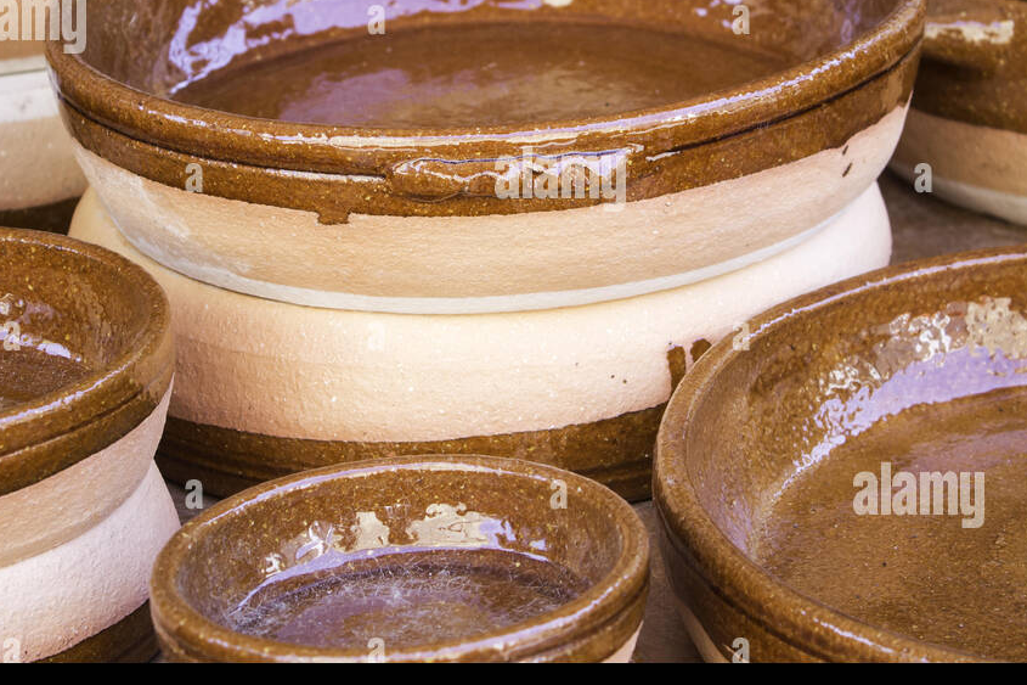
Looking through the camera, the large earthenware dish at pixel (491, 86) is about 1.080 metres away.
